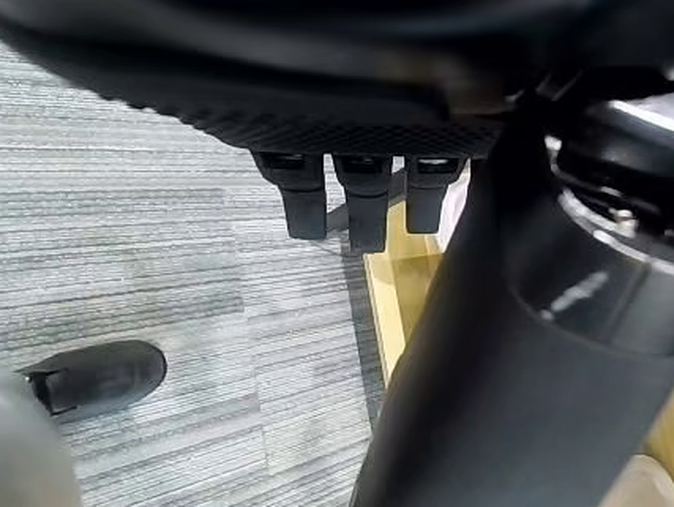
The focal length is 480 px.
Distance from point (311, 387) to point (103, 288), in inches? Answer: 10.4 in.
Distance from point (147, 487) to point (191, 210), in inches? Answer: 12.0 in.
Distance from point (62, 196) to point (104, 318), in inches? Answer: 5.3 in.
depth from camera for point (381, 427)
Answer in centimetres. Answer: 7.6 cm.
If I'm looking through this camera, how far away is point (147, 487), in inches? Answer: 22.3 in.
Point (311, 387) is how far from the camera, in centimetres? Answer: 64.2 cm.
